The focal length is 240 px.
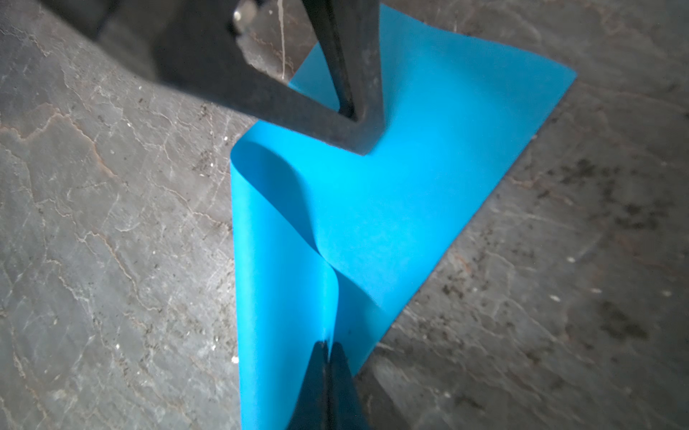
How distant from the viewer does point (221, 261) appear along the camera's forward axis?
11.7cm

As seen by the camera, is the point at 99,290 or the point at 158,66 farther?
the point at 99,290

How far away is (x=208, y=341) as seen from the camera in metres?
0.114

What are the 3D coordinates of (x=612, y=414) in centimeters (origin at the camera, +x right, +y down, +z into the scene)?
(8.7, 5.7, 7.4)

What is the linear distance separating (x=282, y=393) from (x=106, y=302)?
11.4 cm

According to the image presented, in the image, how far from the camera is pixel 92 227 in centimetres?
14.4

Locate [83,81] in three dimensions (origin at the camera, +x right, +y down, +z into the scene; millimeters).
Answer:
(-166, -86, 163)

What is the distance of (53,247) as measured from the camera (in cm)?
15.1

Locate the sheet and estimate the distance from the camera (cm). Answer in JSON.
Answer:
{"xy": [409, 204], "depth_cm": 9.4}

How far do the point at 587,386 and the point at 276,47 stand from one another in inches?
6.96

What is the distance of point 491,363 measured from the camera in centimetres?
8.4

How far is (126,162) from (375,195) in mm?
147

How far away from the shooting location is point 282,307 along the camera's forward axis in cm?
10.0

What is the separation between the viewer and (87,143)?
0.154 m

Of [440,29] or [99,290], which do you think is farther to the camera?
[99,290]

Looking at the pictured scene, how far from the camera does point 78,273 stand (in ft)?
0.469

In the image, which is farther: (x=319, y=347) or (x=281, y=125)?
(x=319, y=347)

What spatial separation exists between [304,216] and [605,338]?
0.109 meters
